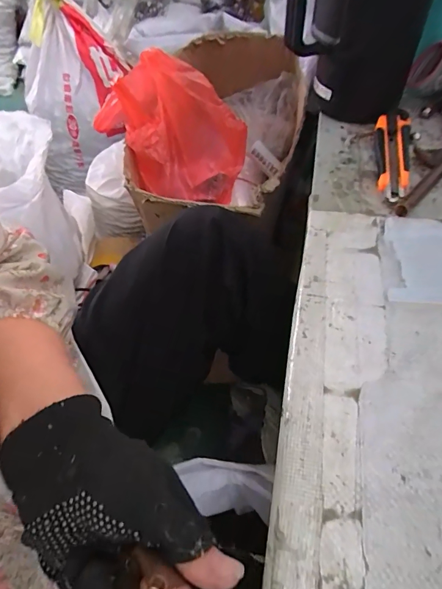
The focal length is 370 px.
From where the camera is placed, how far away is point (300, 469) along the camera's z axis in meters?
0.234

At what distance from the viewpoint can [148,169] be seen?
1.997 feet

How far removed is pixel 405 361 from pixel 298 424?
9.8 centimetres

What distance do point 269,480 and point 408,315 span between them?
0.189 meters

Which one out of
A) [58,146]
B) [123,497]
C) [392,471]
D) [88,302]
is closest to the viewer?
[123,497]

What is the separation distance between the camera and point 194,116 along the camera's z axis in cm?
63.9

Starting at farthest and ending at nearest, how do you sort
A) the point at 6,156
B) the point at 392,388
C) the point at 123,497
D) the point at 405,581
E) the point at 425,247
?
the point at 6,156 → the point at 425,247 → the point at 392,388 → the point at 405,581 → the point at 123,497

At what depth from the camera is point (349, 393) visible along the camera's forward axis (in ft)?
0.857

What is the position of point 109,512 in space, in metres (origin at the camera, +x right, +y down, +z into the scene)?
(-0.052, 0.101, 0.171)

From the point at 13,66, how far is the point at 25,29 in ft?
0.713

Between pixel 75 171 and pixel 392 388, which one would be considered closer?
pixel 392 388

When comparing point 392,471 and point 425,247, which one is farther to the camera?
point 425,247

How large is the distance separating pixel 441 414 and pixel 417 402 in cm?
1.6

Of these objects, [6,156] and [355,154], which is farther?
[6,156]

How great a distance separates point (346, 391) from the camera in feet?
0.860

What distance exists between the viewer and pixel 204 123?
2.128 feet

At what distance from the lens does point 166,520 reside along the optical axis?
6.76 inches

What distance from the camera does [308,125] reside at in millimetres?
649

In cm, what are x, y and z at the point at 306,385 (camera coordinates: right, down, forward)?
(6.2, 6.6, 26.7)

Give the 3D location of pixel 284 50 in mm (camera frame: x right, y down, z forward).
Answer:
(114, -443, 668)

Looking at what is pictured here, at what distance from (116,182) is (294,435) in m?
0.693

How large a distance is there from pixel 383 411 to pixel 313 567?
10.6cm

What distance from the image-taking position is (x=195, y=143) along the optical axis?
670 mm
